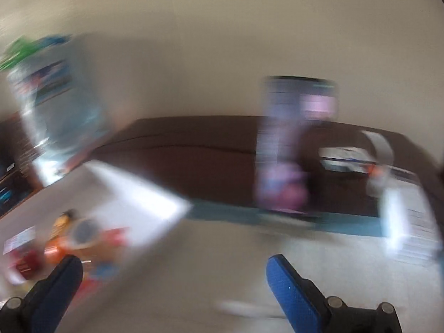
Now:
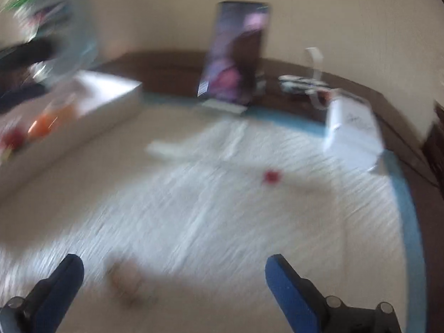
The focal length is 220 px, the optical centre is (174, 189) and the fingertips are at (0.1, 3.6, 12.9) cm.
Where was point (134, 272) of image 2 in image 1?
out of view
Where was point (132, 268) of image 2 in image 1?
out of view
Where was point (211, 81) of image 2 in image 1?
[270, 190]
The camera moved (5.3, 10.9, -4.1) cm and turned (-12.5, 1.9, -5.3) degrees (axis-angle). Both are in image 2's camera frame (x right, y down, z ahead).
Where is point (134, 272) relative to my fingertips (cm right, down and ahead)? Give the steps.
In image 1: out of view, so can't triangulate
Depth ≈ 12.8 cm
Right of the camera ≈ -2.5 cm
Down from the camera ≈ 5.1 cm
Offset = (right, down, depth) − fingertips = (-2.5, 5.1, 12.8) − (0.1, 3.6, 12.9) = (-2.6, 1.5, -0.1) cm
Would closing now pinch that exact spot? maybe
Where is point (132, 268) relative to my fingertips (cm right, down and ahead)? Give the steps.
In image 1: out of view, so can't triangulate
Depth ≈ 13.0 cm
Right of the camera ≈ -2.7 cm
Down from the camera ≈ 4.9 cm
Offset = (right, down, depth) − fingertips = (-2.7, 4.9, 13.0) − (0.1, 3.6, 12.9) = (-2.8, 1.3, 0.1) cm
Would closing now pinch that exact spot? maybe
